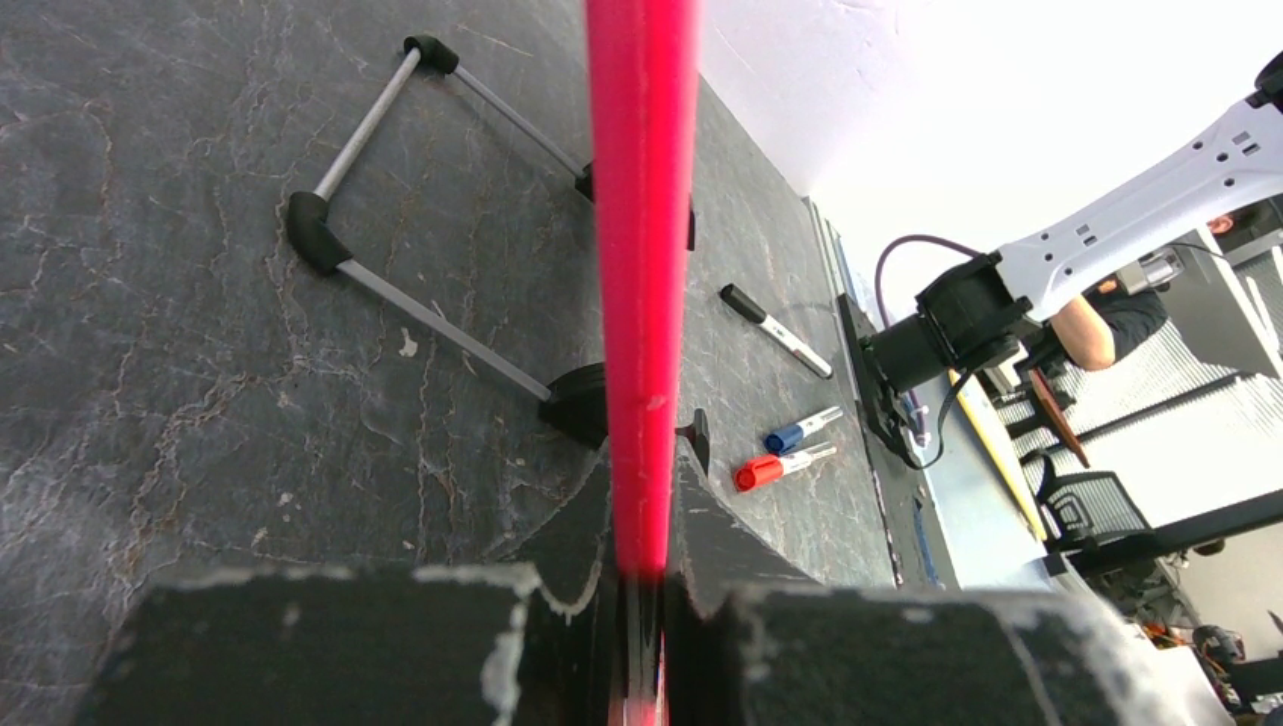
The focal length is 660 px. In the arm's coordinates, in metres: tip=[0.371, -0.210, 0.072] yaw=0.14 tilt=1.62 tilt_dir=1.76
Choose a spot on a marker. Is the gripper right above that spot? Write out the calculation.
Marker: pixel (742, 303)
Spot straight below the gripper: (467, 553)
Error right in the image ~ 0.166 m
Error up in the image ~ 0.247 m
Image right, in the arm's axes = (cos(yaw), sin(yaw)) = (cos(0.14), sin(0.14)) = (0.990, 0.140)
Image up, in the arm's axes = (-sin(yaw), cos(yaw)) = (-0.140, 0.990)
Move = error right * image right + error up * image up = 0.166 * (0.990, 0.140) + 0.247 * (-0.140, 0.990) = (0.130, 0.268) m
Target = tip + move = (0.371, -0.210) + (0.130, 0.268) = (0.501, 0.058) m
Distance to move = sqrt(0.130**2 + 0.268**2) = 0.298 m
Lined up (within 0.02 m)? 0.298 >= 0.02, so no
